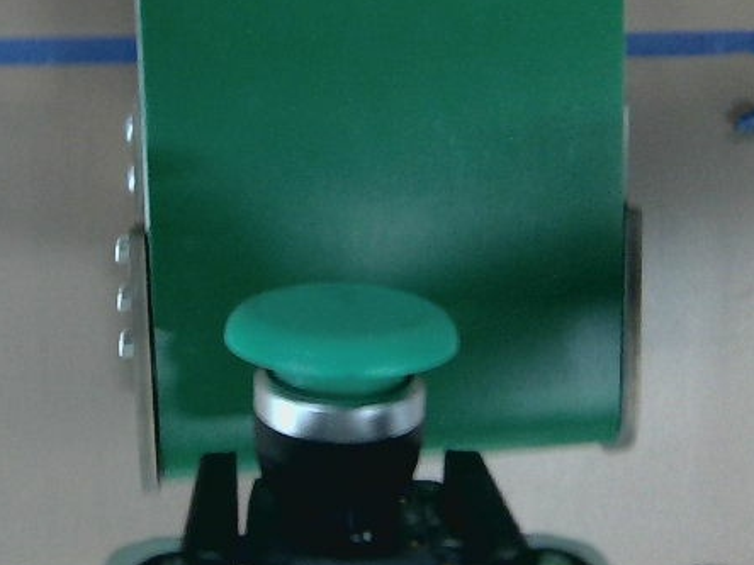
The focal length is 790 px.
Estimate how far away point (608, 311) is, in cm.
25.0
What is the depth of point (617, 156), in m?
0.246
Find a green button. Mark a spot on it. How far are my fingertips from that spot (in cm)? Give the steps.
Where the fingertips would meet: at (347, 492), depth ≈ 16.0 cm
Green button: at (328, 338), depth ≈ 12.8 cm
Forward = object depth − fingertip depth = 12.8 − 16.0 = -3.2 cm
Right of the fingertips ≈ -0.5 cm
Down from the fingertips ≈ -3.7 cm
Distance = √(forward² + right² + down²) = √((-3.2)² + (-0.5)² + (-3.7)²) = 4.9 cm
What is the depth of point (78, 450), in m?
0.310
